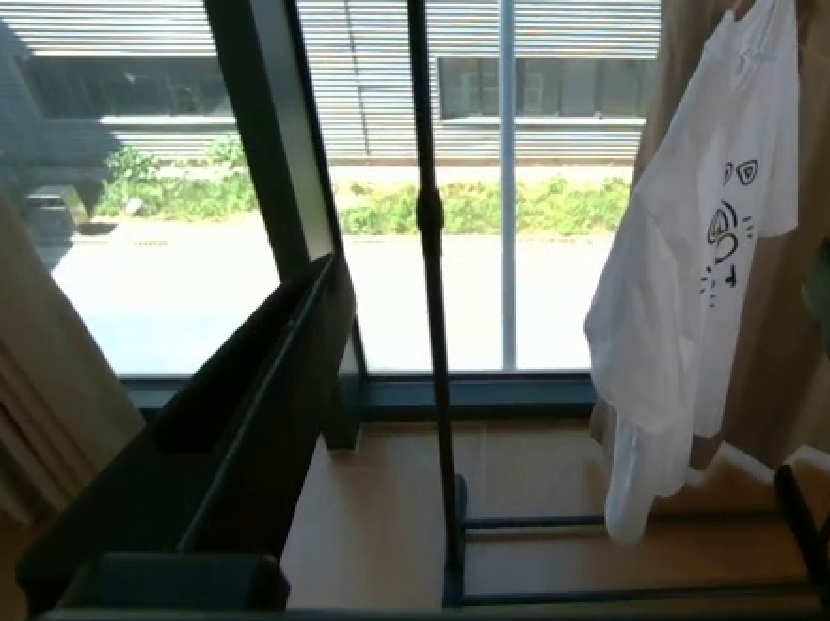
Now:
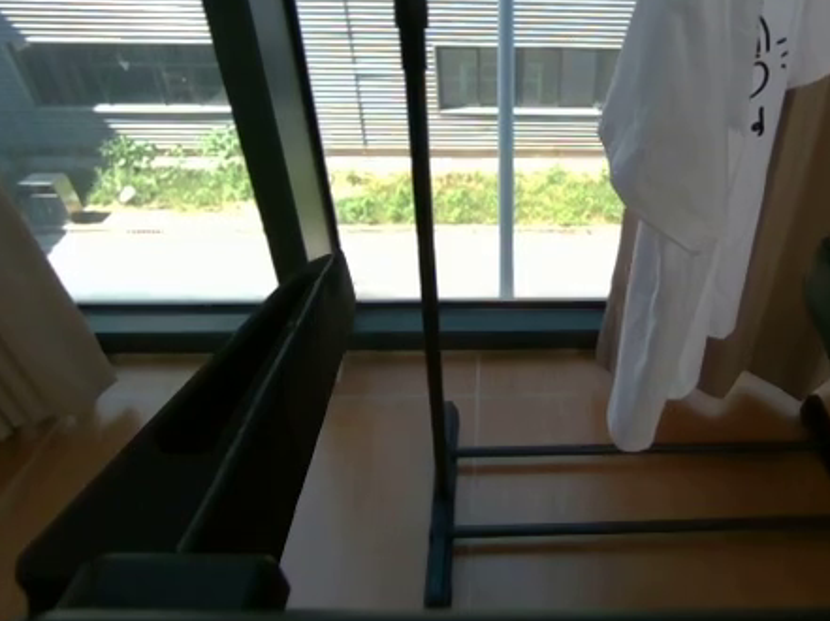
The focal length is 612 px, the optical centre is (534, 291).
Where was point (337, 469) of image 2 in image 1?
[351, 476]
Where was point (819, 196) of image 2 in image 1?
[795, 261]
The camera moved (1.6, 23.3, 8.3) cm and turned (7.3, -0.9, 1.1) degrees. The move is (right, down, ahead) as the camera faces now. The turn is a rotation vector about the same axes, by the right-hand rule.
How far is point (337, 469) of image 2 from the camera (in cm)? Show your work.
Match in image 1: (351, 476)
Lens distortion: small
Corrected for the turn = (351, 476) rotated by (-7.3, 0.9, -1.1) degrees = (357, 568)
Shift in y = 568 - 469 = 99 px
Pixels from centre = 568 - 291 = 277 px
Depth = (focal length * move down - pixels from centre * move ahead) / shift = (612 * 23.3 - 277 * 8.3) / 99 = (14259.6 - 2299.1) / 99 = 11960.5 / 99 = 120.8 cm
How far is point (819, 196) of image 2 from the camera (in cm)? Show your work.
Match in image 1: (795, 261)
Lens distortion: small
Corrected for the turn = (795, 261) rotated by (-7.3, 0.9, -1.1) degrees = (807, 334)
Shift in y = 334 - 196 = 138 px
Pixels from centre = 334 - 291 = 43 px
Depth = (focal length * move down - pixels from centre * move ahead) / shift = (612 * 23.3 - 43 * 8.3) / 138 = (14259.6 - 356.9) / 138 = 13902.7 / 138 = 100.7 cm
